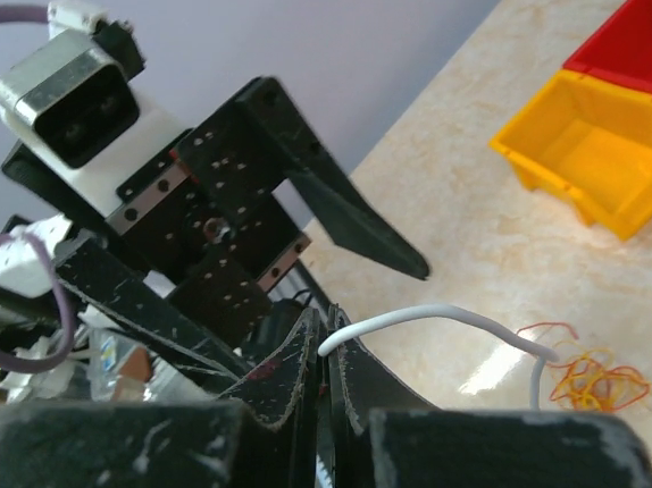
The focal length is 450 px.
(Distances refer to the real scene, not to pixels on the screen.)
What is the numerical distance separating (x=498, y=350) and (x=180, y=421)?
502 mm

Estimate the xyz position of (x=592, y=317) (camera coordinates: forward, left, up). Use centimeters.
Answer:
(43.5, -26.7, -7.3)

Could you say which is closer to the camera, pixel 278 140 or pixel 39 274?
pixel 278 140

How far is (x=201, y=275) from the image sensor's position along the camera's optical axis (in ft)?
0.73

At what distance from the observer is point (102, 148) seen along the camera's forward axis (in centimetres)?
20.4

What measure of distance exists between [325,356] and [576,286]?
446 millimetres

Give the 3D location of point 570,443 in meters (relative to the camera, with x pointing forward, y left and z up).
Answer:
(0.031, -0.018, -0.015)

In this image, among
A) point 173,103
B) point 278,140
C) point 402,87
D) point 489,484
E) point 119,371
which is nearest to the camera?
point 489,484

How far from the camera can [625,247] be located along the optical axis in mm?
445

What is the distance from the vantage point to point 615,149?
0.50 meters

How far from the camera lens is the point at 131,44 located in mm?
184

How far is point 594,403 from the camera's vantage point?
39.8cm

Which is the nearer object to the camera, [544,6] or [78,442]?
[78,442]

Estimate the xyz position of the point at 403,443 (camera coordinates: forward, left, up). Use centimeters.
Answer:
(3.2, -0.6, -1.4)

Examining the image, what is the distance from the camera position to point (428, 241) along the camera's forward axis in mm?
620

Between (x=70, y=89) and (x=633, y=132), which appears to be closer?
(x=70, y=89)

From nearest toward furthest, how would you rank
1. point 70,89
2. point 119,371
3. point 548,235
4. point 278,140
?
1. point 70,89
2. point 278,140
3. point 548,235
4. point 119,371

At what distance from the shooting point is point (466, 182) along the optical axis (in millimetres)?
624

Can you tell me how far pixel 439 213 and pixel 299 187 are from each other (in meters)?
0.43

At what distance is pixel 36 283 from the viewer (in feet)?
1.45

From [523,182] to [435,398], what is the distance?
0.28 metres

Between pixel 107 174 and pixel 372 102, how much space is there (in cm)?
67.6

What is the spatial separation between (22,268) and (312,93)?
51.4 cm
